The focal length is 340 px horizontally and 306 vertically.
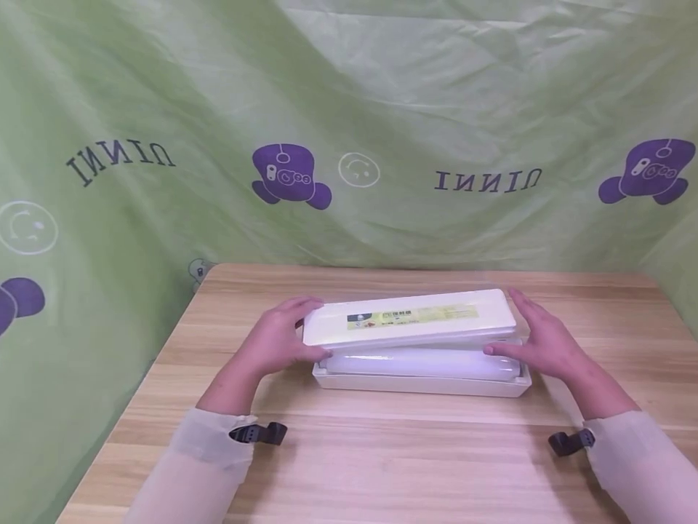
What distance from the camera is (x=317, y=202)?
2.048 ft

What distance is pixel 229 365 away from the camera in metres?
0.474

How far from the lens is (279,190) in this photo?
60.9cm

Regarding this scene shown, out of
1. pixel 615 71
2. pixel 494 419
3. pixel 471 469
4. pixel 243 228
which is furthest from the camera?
pixel 243 228

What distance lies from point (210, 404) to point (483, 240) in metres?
0.549

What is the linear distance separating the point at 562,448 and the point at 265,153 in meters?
0.634

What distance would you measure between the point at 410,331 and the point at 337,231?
0.913 ft

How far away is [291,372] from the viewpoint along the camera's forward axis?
0.611 meters

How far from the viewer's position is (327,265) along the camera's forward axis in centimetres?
79.6

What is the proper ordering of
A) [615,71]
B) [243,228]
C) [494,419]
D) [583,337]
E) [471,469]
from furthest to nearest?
[243,228] > [583,337] > [494,419] > [471,469] > [615,71]

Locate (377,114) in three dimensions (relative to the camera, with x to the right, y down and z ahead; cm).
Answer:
(4.0, -23.0, 47.6)

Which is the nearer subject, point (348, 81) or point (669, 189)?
point (348, 81)

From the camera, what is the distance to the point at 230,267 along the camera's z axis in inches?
32.30

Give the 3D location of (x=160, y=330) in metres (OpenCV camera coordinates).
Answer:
(-0.364, 0.149, 0.718)

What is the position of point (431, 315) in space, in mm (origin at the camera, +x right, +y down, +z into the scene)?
(132, 95, 526)

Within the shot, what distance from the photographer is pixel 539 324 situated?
46.3cm

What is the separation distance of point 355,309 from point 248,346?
0.552 ft

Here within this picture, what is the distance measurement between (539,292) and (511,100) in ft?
1.438

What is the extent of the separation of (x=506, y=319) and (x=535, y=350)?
7.3 centimetres

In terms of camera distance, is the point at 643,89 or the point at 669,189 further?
the point at 669,189

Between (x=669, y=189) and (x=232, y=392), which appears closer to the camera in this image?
(x=232, y=392)

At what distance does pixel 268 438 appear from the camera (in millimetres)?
459

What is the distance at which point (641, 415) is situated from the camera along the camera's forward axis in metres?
0.356
